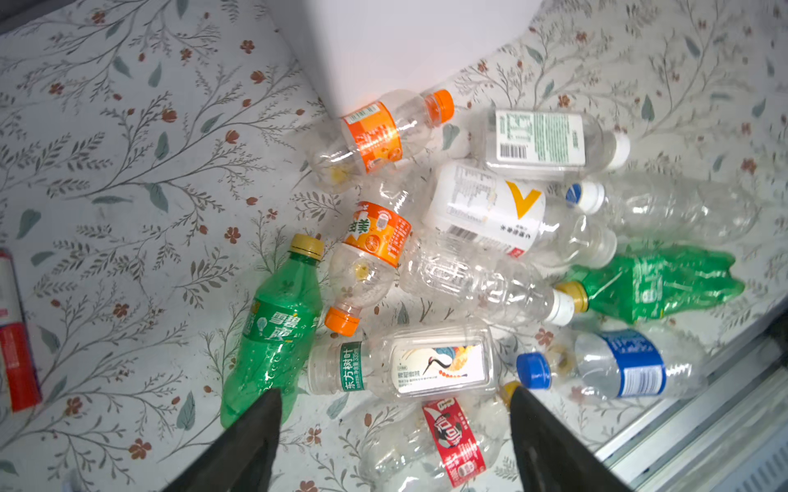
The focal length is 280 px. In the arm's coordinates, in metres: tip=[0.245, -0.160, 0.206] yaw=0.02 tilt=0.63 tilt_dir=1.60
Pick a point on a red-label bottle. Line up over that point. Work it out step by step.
Red-label bottle: at (452, 439)
Going straight down, the gripper lands at: (391, 339)
Offset right in the image ≈ 0.049 m
Offset up in the image ≈ -0.072 m
Image right, in the arm's axes = (cos(yaw), sin(yaw)) = (cos(0.02), sin(0.02)) = (1.000, 0.020)
Image up, in the arm's axes = (-sin(yaw), cos(yaw)) = (-0.020, 1.000)
Move = offset right · image right + offset up · image up = 0.049 · (1.000, 0.020) + (-0.072) · (-0.020, 1.000) = (0.050, -0.071) m
Goal = tip + move = (0.245, -0.160) + (0.050, -0.071) = (0.295, -0.231) m
Distance to move = √(0.050² + (-0.071)²) = 0.087 m
Lined up to begin with (within 0.02 m)? 0.087 ≥ 0.02, so no
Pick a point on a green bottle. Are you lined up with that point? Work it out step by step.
Green bottle: at (273, 324)
Going straight down, the gripper lands at: (391, 339)
Offset right in the image ≈ -0.098 m
Offset up in the image ≈ 0.013 m
Image right, in the arm's axes = (cos(yaw), sin(yaw)) = (cos(0.02), sin(0.02)) = (1.000, 0.020)
Image up, in the arm's axes = (-sin(yaw), cos(yaw)) = (-0.020, 1.000)
Move = offset right · image right + offset up · image up = -0.098 · (1.000, 0.020) + 0.013 · (-0.020, 1.000) = (-0.098, 0.011) m
Goal = tip + move = (0.245, -0.160) + (-0.098, 0.011) = (0.147, -0.149) m
Distance to move = √((-0.098)² + 0.011²) = 0.099 m
Lined up (within 0.02 m)? 0.099 ≥ 0.02, so no
